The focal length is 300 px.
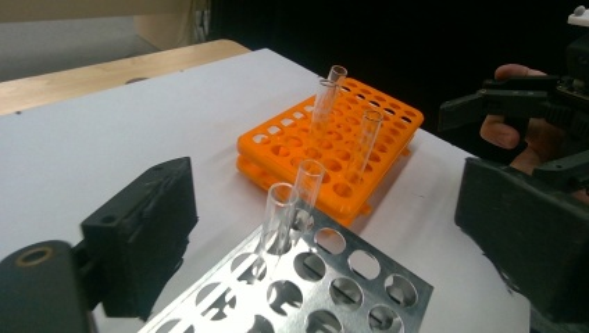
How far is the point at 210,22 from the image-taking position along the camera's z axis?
4.520 ft

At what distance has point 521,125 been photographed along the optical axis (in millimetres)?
258

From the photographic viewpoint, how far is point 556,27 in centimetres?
73.2

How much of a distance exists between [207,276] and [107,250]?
9.1cm

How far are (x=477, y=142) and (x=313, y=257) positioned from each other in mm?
945

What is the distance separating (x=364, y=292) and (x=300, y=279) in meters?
0.035

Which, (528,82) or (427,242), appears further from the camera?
(427,242)

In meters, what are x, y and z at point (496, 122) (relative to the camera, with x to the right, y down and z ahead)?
(0.180, -0.039, 0.266)

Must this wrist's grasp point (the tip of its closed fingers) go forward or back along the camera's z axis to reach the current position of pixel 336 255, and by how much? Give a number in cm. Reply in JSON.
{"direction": "forward", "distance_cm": 6.3}

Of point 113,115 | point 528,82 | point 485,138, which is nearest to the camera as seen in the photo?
point 528,82

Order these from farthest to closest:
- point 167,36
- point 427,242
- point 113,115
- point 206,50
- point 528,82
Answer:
1. point 167,36
2. point 206,50
3. point 113,115
4. point 427,242
5. point 528,82

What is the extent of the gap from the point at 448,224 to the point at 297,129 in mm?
192

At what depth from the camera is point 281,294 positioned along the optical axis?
0.151m

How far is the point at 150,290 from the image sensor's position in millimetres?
78

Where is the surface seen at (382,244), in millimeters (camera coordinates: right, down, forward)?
(84, 74, 285)

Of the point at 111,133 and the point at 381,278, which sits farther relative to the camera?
the point at 111,133

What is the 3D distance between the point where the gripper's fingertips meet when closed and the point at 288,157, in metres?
0.161

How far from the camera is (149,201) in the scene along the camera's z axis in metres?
0.077

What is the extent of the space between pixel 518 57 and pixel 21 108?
1041mm

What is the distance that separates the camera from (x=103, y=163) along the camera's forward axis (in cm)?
28.2

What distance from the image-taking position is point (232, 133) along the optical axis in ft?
1.181

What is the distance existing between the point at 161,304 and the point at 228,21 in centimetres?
141.8

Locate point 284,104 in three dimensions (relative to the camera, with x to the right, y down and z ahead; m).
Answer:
(-0.015, -0.090, 0.436)

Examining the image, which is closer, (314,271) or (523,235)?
(523,235)

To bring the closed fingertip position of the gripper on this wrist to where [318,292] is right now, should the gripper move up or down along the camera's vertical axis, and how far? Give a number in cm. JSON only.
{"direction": "down", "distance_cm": 6.3}

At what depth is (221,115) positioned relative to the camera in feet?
1.256

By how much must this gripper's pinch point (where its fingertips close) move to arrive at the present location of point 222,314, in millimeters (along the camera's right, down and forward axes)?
(-43, 66, 26)
